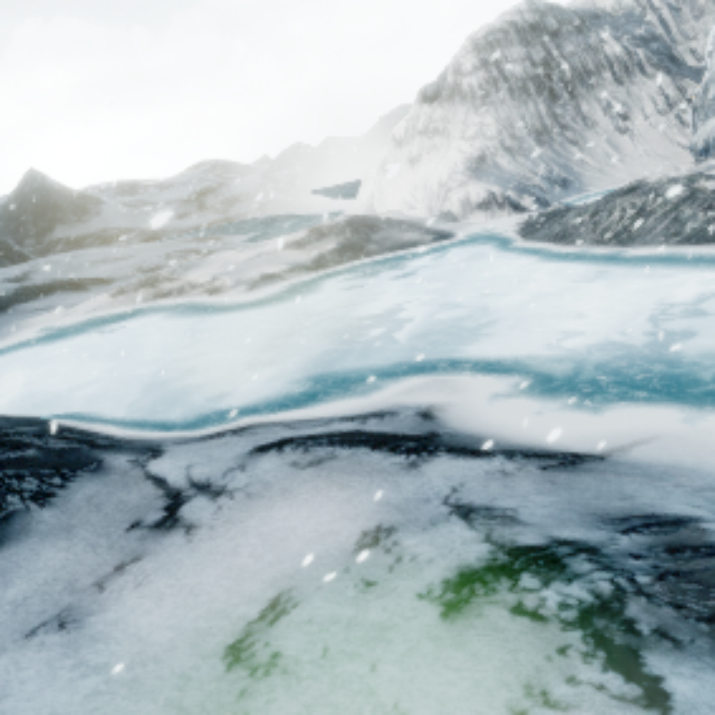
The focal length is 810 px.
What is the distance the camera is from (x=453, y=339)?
11235 millimetres

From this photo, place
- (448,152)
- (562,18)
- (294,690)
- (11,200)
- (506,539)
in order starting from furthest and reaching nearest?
(11,200) → (562,18) → (448,152) → (506,539) → (294,690)

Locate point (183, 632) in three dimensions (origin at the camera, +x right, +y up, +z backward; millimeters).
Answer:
(-973, -1532, -4264)

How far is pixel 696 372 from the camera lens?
8.40m

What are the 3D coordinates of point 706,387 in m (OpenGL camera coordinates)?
(3.14, -0.33, -7.86)

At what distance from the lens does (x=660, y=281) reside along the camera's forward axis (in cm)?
1232

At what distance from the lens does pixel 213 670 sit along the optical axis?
12.7 ft

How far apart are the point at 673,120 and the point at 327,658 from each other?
2364cm

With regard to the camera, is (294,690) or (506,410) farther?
(506,410)

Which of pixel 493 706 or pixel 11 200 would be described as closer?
pixel 493 706

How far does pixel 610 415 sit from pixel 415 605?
12.5 ft

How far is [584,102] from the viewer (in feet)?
80.6

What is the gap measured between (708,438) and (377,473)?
252cm

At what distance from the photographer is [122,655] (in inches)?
163

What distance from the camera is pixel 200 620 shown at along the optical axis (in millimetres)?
4353

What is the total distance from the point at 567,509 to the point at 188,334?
1057 cm

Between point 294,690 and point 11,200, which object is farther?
point 11,200

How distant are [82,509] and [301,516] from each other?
2.12 meters

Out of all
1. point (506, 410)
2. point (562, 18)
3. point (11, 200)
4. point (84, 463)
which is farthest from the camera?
point (11, 200)

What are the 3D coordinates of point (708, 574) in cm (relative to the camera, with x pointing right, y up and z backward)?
(166, -107, -403)

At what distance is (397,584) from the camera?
4197 millimetres

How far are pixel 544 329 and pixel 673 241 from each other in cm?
361

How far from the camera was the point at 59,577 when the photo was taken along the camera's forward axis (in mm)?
5349
